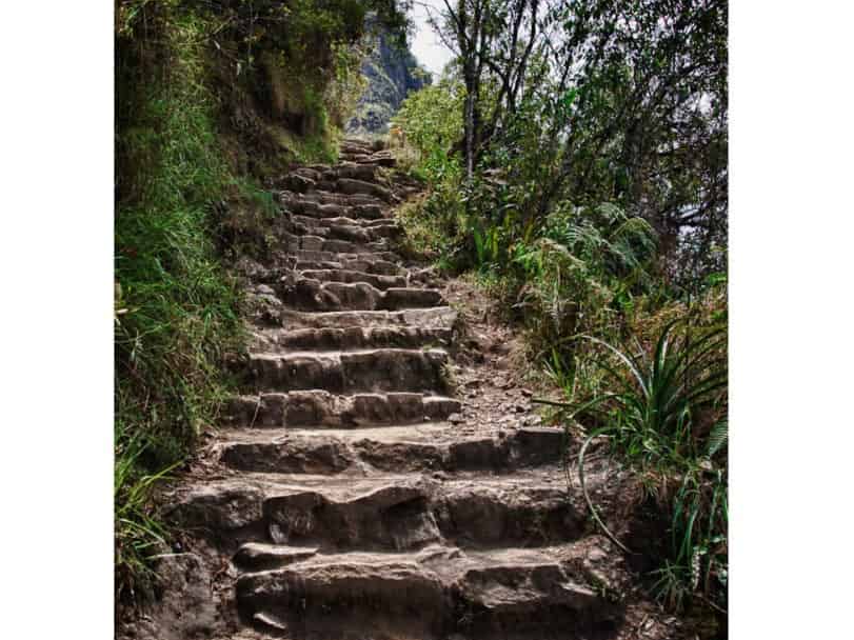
camera range to the worn stone stair tread at pixel 386,511: 8.4 feet
camera-to-spiky green plant at pixel 670,444 distance: 8.5 feet
bigger object the worn stone stair tread at pixel 386,511 | the spiky green plant at pixel 670,444: The worn stone stair tread
